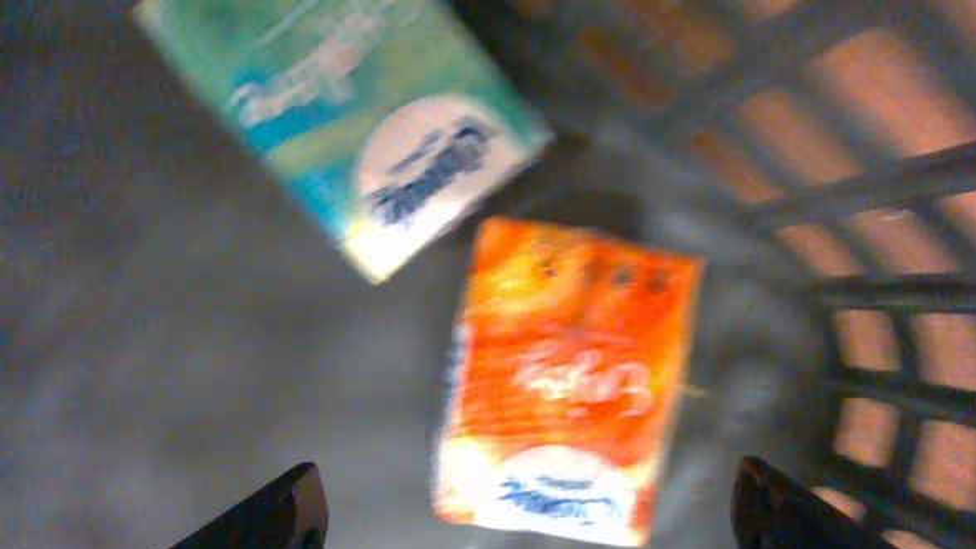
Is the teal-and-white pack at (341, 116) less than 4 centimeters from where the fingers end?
no
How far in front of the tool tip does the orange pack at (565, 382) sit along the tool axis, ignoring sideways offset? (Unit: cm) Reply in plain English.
The orange pack at (565, 382): 3.4 centimeters.
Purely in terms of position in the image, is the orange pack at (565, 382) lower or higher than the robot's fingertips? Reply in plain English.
In the image, the orange pack at (565, 382) appears higher than the robot's fingertips.
